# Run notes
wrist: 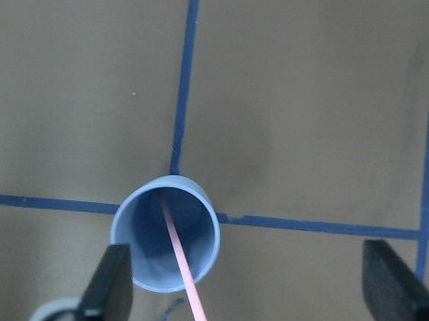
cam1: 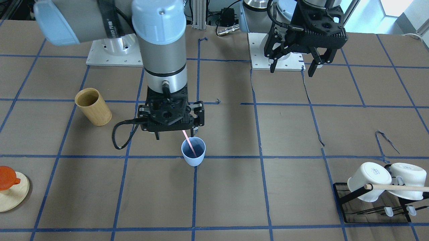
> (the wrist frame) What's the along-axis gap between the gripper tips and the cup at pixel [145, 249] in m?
0.196
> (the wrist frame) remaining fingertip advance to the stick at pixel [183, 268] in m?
0.153
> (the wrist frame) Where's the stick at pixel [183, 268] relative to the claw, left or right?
left
